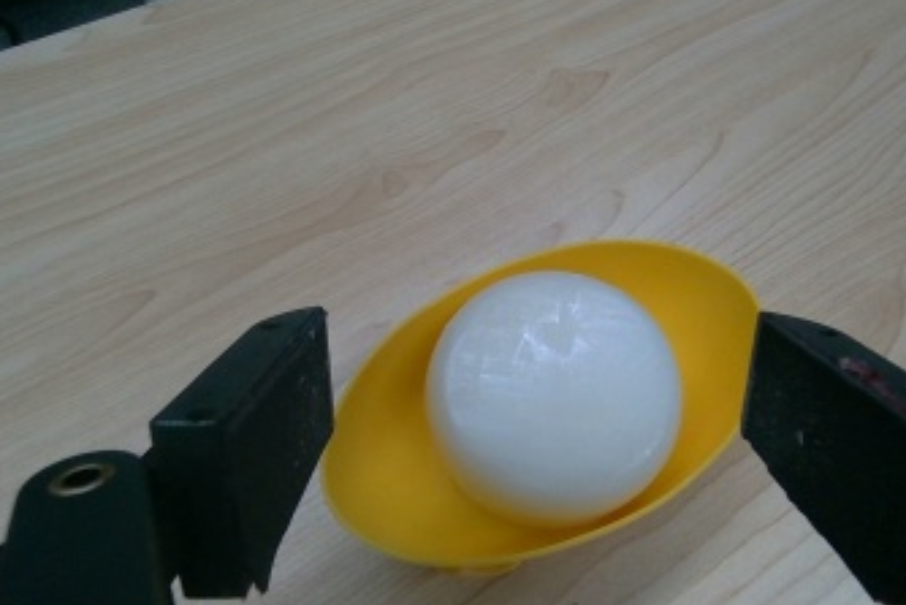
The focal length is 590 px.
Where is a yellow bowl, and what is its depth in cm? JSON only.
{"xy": [397, 503], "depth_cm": 15.2}
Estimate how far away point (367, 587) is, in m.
0.178
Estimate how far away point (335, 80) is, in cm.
28.6
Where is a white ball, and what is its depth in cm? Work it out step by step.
Pixel: (554, 373)
Opposite edges: (497, 283), (610, 509)
Apparent size = sqrt((610 - 497)^2 + (509 - 283)^2) = 253 px
Actual size: about 6.3 cm
Depth = focal length * actual size / apparent size = 590 * 6.3 / 253 = 14.7 cm
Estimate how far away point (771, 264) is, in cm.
23.9
